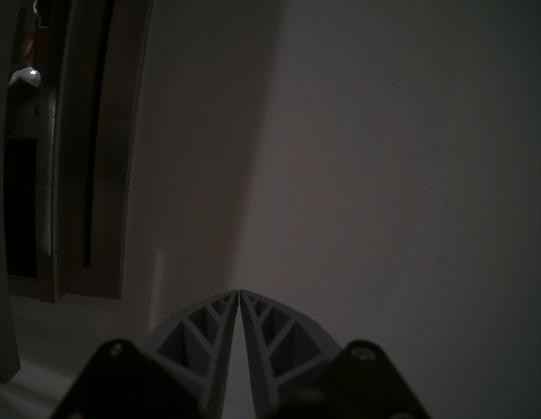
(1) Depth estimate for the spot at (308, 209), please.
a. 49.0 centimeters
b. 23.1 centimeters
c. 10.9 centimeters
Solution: b.
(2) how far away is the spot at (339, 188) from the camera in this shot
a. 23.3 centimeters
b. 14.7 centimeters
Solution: a.
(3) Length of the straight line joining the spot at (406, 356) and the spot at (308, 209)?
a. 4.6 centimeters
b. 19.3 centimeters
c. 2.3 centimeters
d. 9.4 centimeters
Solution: b.
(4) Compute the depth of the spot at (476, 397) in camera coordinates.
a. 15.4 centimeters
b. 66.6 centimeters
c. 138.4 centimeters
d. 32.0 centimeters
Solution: d.
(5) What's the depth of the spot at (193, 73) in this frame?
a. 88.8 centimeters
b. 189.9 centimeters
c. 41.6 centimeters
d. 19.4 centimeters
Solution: d.
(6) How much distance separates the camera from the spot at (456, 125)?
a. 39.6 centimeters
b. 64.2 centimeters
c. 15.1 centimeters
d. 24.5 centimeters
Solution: d.
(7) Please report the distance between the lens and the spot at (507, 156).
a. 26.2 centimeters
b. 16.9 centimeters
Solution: a.
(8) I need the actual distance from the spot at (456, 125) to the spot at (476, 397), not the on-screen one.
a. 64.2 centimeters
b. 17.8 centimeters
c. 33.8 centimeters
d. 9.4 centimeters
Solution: c.
